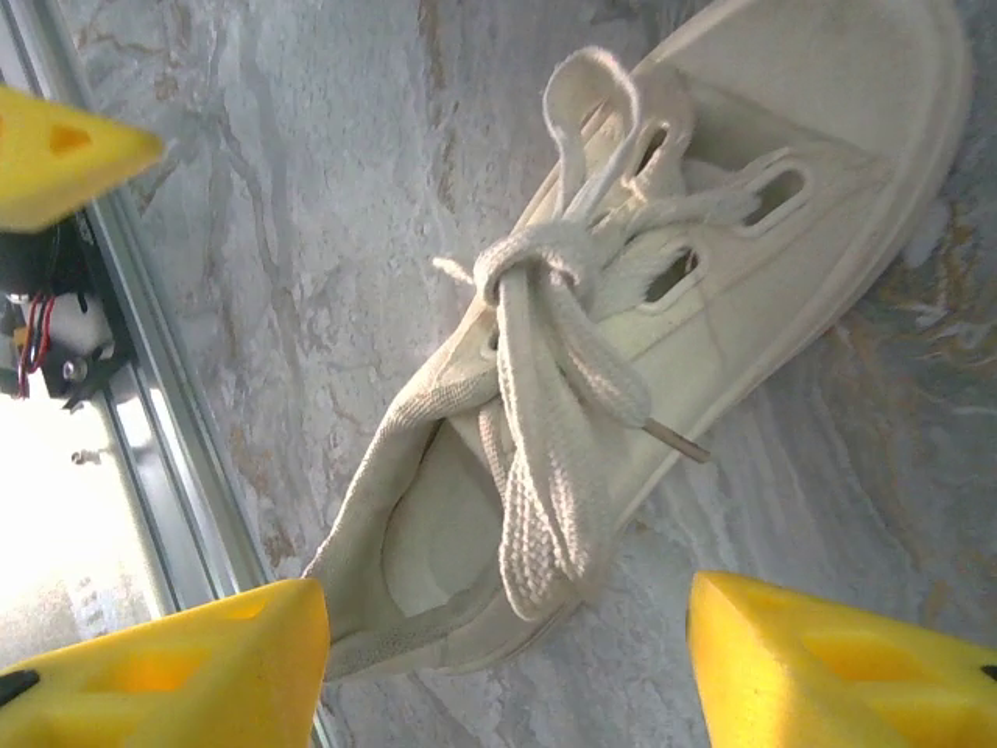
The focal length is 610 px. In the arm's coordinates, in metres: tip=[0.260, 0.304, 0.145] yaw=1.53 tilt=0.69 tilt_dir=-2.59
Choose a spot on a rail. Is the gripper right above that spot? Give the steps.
Rail: at (142, 438)
Where the gripper would land: (539, 586)
Gap right in the picture ≈ -0.282 m
Gap up in the picture ≈ 0.031 m
Picture right, in the arm's axes = (cos(yaw), sin(yaw)) = (cos(1.53), sin(1.53)) = (0.041, 0.999)
Picture up, in the arm's axes = (-sin(yaw), cos(yaw)) = (-0.999, 0.041)
Move = gap right · picture right + gap up · picture up = -0.282 · (0.041, 0.999) + 0.031 · (-0.999, 0.041) = (-0.043, -0.280) m
Goal = tip + move = (0.260, 0.304) + (-0.043, -0.280) = (0.217, 0.024) m
Distance to move = √((-0.043)² + (-0.280)²) = 0.283 m
Lined up (within 0.02 m)? 0.283 ≥ 0.02, so no
